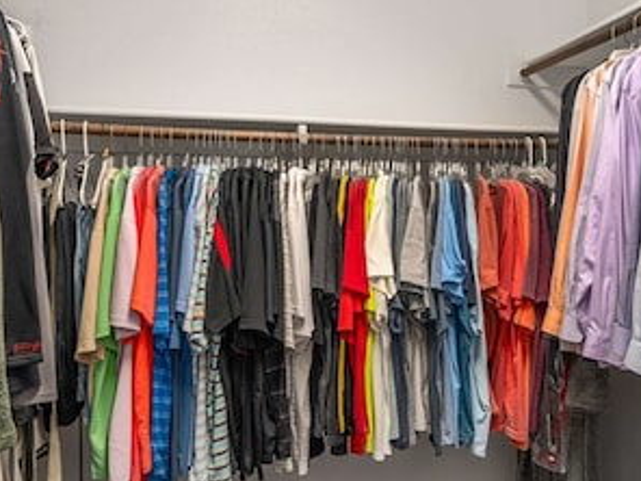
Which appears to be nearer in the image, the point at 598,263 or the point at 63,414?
the point at 598,263

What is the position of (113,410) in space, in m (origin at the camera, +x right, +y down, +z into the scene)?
(-0.56, 0.46, 1.63)

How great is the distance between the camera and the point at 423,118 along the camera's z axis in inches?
85.0

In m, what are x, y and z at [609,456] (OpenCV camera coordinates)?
(1.14, 0.84, 2.19)

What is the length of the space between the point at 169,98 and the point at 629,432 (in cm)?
205

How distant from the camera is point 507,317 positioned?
1724 millimetres

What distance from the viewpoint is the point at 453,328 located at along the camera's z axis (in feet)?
5.72

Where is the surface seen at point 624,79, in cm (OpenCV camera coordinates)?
(75, -40, 137)

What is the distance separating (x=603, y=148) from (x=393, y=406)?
93 cm

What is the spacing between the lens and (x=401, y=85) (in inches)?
84.1

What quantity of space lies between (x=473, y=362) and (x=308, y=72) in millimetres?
1148

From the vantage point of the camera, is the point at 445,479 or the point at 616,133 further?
the point at 445,479

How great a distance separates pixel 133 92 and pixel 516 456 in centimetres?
196

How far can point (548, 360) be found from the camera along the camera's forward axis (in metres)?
1.78

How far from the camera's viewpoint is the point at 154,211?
1.64m

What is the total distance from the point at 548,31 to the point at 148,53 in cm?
153

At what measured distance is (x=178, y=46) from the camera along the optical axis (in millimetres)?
2011

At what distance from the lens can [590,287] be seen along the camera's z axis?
139 cm

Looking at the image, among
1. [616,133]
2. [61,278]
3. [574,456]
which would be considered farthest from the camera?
[574,456]

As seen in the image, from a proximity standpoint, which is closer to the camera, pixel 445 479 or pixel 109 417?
pixel 109 417

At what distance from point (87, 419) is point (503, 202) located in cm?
136

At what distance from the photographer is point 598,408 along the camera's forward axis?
1.73m

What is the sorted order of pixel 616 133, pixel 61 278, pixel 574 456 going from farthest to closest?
1. pixel 574 456
2. pixel 61 278
3. pixel 616 133
